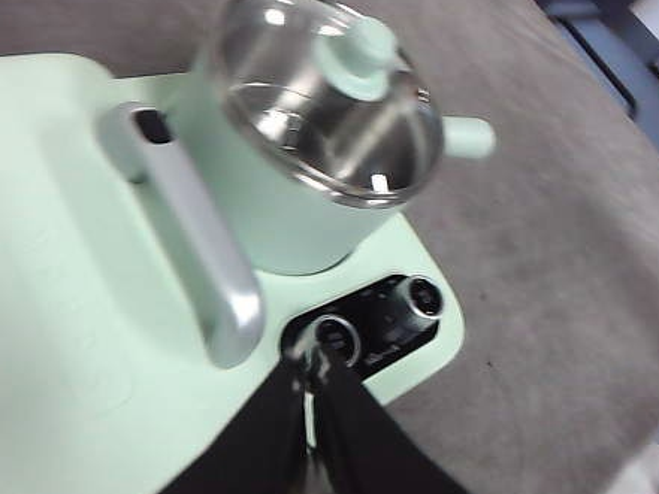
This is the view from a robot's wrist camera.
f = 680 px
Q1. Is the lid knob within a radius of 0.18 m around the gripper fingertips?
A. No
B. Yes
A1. A.

